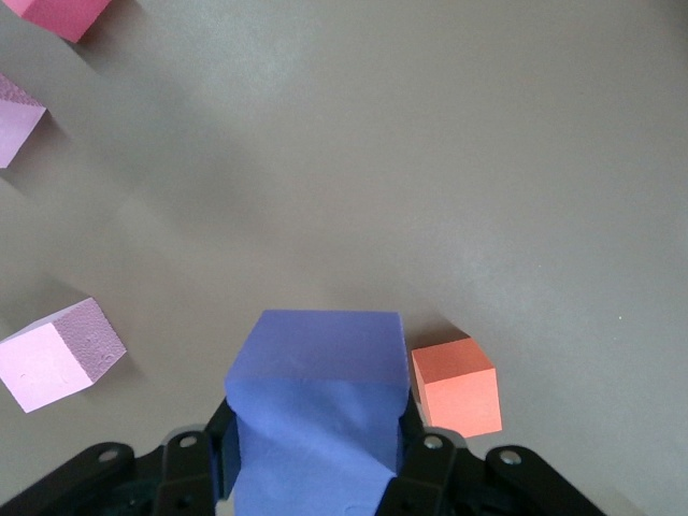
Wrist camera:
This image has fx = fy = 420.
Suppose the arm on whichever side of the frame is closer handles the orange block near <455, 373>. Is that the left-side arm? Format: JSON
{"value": "no"}

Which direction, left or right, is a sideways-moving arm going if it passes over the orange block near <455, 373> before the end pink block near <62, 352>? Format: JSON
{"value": "left"}

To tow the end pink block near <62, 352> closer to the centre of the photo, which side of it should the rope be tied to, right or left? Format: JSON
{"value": "right"}

